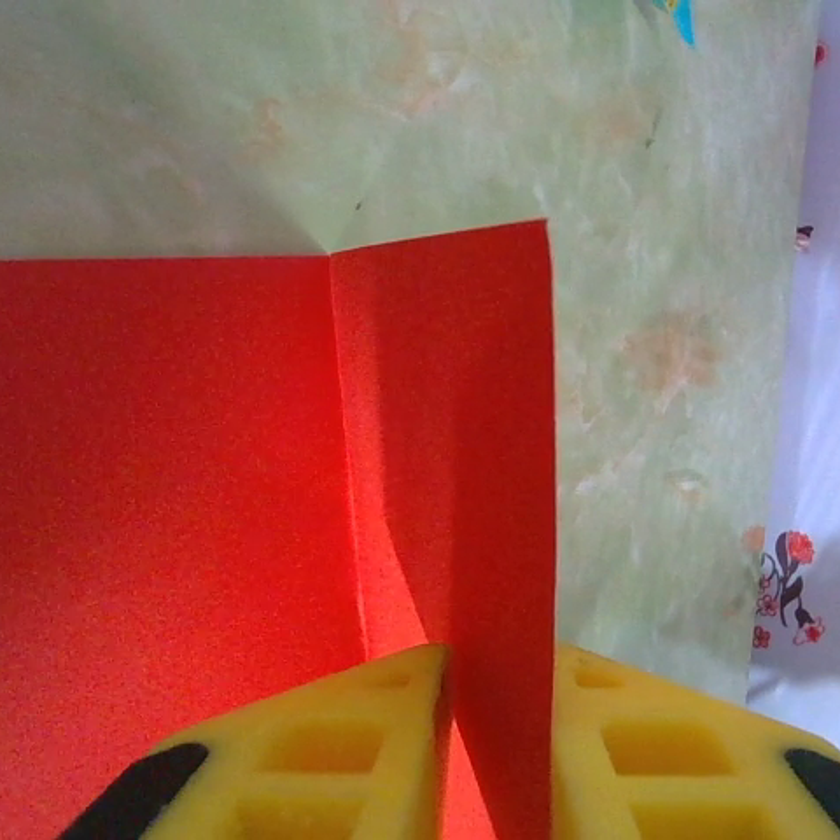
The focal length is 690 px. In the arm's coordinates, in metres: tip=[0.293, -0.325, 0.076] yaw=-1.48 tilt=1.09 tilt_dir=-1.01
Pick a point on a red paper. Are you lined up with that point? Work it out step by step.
Red paper: at (223, 482)
Going straight down, the gripper lands at: (412, 614)
Error right in the picture ≈ 0.002 m
Error up in the picture ≈ 0.015 m
Picture right, in the arm's axes = (cos(yaw), sin(yaw)) = (cos(-1.48), sin(-1.48)) = (0.091, -0.996)
Picture up, in the arm's axes = (-sin(yaw), cos(yaw)) = (0.996, 0.091)
Move = error right × picture right + error up × picture up = 0.002 × (0.091, -0.996) + 0.015 × (0.996, 0.091) = (0.015, -0.001) m
New position = tip + move = (0.293, -0.325) + (0.015, -0.001) = (0.308, -0.326) m
Distance to move = √(0.015² + (-0.001)²) = 0.015 m
Lined up (within 0.02 m)? 0.015 < 0.02, so yes
